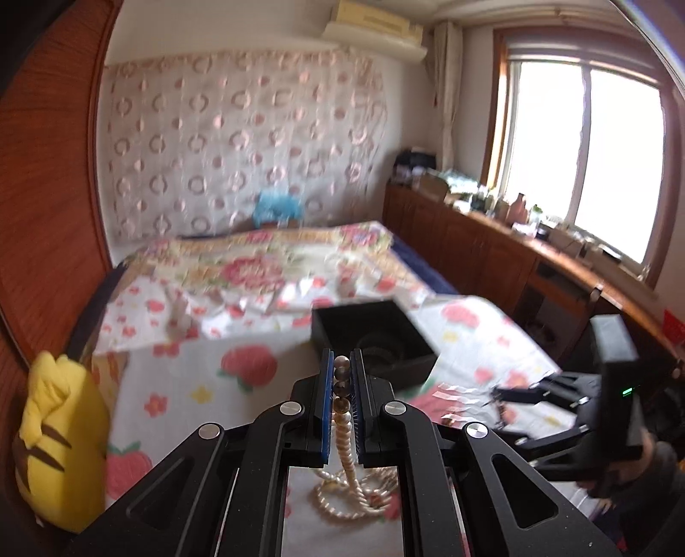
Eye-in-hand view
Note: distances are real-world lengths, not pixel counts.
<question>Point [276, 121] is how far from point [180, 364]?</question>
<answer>~1.930 m.</answer>
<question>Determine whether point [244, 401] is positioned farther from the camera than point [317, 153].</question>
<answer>No.</answer>
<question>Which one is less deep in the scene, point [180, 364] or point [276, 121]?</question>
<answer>Point [180, 364].</answer>
